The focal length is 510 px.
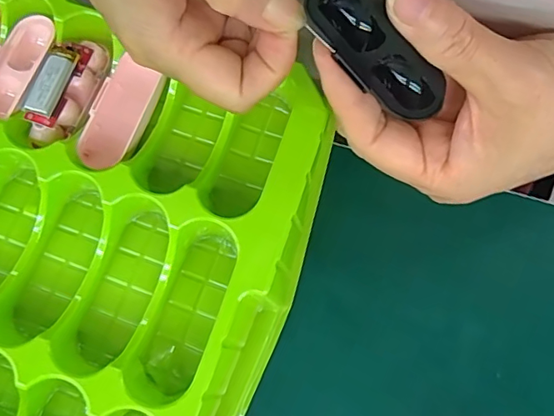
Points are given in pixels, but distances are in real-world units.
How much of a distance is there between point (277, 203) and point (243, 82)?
0.174 ft

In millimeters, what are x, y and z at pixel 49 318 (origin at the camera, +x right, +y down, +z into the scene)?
(-98, 46, 224)

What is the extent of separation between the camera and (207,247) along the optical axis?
0.234 metres

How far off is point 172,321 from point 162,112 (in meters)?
0.096

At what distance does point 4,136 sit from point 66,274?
0.066 metres

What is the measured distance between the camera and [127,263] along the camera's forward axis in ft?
0.757

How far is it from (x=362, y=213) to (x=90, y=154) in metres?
0.130

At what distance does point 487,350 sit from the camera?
22.8 cm

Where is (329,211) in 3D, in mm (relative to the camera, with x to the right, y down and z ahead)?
(24, 0, 240)

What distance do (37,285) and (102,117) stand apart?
8.0cm

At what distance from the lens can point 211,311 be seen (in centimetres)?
22.7

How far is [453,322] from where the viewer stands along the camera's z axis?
0.232 metres

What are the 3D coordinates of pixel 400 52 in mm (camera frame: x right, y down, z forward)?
(42, -54, 172)

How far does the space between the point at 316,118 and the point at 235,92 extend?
0.047m

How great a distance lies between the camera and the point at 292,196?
212 mm

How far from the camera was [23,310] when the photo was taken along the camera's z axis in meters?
0.226

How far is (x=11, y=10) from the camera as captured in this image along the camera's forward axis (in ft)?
0.783

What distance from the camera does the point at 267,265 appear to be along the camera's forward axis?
205 mm
